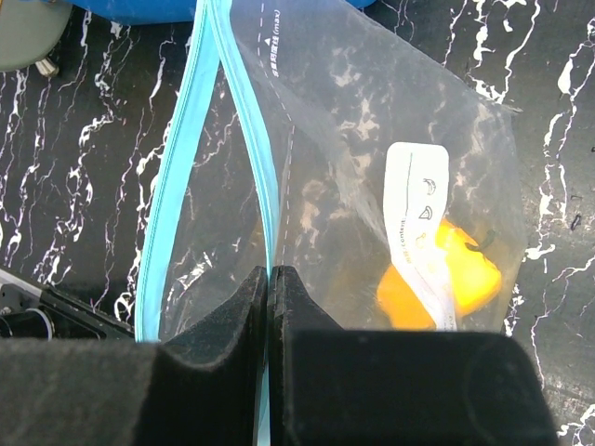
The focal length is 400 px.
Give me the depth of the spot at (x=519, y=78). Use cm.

about 33 centimetres

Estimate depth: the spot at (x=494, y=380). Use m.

about 0.03 metres

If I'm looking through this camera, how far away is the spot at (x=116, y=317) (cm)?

about 48 centimetres

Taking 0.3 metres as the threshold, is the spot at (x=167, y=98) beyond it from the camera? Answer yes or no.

yes

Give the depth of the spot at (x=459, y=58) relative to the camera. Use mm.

about 347 millimetres

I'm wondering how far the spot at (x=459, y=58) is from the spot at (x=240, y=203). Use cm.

about 24 centimetres

